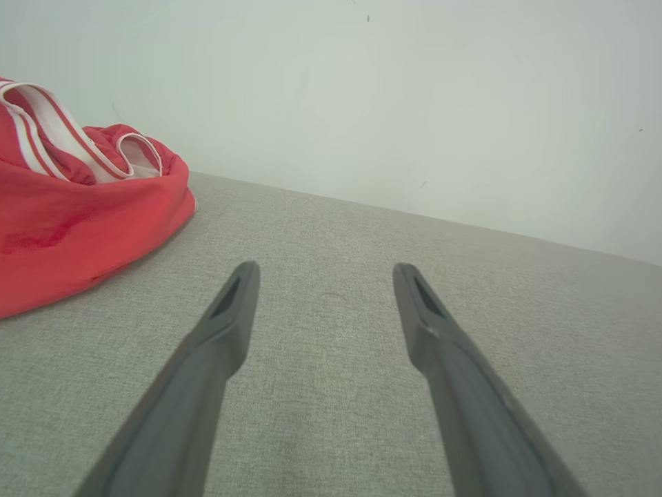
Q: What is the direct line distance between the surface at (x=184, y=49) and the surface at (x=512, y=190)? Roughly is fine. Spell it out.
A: Sixty-seven centimetres
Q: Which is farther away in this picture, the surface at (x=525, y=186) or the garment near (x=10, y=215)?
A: The surface at (x=525, y=186)
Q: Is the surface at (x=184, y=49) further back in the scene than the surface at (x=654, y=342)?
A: Yes
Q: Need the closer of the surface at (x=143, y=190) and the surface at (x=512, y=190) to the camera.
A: The surface at (x=143, y=190)
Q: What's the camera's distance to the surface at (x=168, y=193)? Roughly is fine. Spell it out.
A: Twenty-nine centimetres
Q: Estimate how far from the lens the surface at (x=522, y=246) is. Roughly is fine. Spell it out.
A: Forty-eight centimetres
